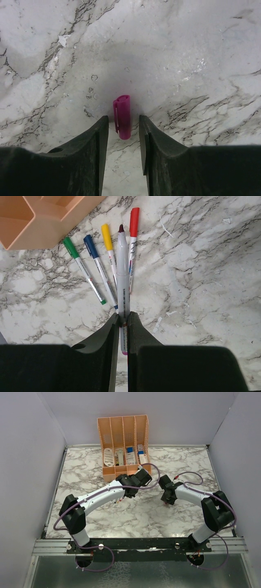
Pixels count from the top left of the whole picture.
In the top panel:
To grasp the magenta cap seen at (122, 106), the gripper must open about 1.5 cm.
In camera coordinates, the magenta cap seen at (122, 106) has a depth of 13.9 cm.
